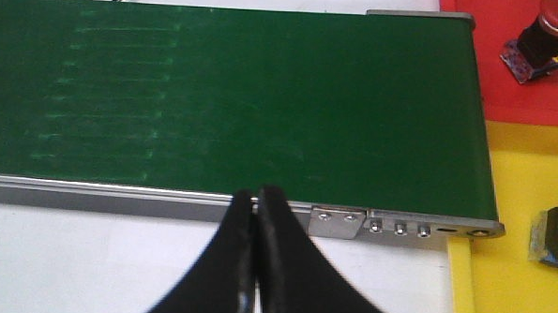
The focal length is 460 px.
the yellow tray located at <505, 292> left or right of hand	Right
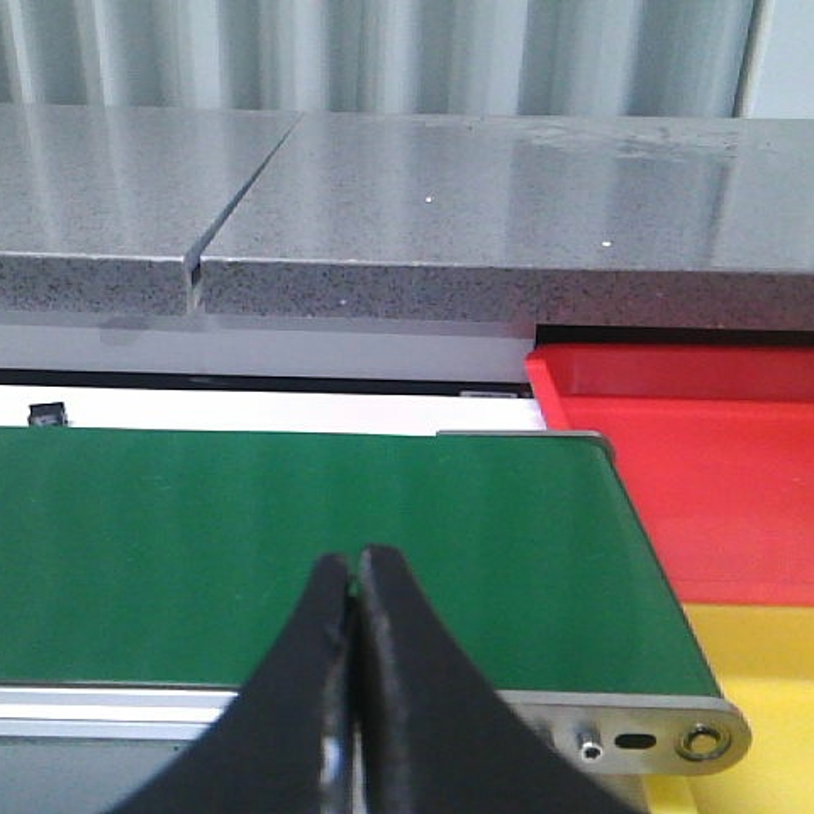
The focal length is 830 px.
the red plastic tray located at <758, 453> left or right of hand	Right
